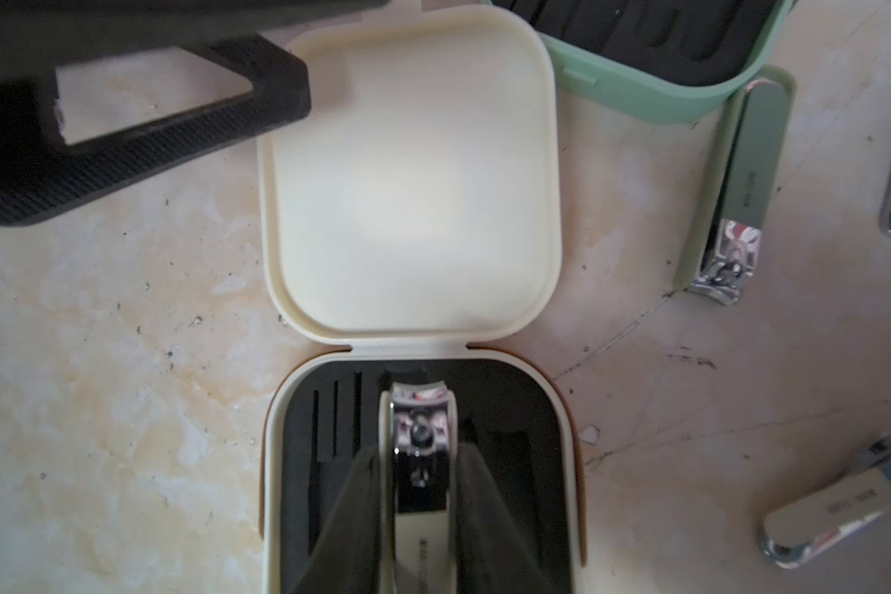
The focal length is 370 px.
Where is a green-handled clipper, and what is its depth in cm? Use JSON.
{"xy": [720, 253], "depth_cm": 12.2}
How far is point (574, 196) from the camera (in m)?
0.145
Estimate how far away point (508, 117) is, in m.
0.129
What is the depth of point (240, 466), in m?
0.152
